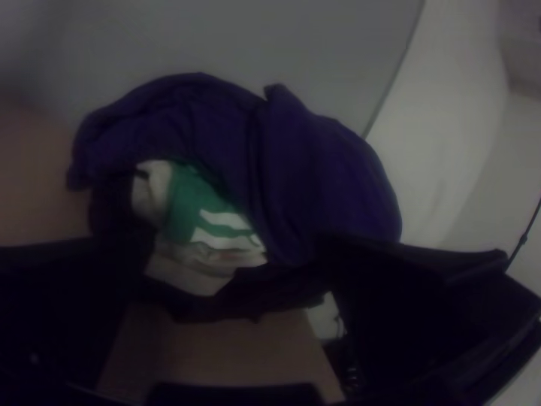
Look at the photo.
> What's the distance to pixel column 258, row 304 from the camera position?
about 0.243 meters
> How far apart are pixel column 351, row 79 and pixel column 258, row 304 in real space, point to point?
about 0.680 meters
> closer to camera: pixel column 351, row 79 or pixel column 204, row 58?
pixel column 204, row 58
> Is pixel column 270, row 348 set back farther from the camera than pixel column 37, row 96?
no
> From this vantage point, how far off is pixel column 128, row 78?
about 0.504 meters
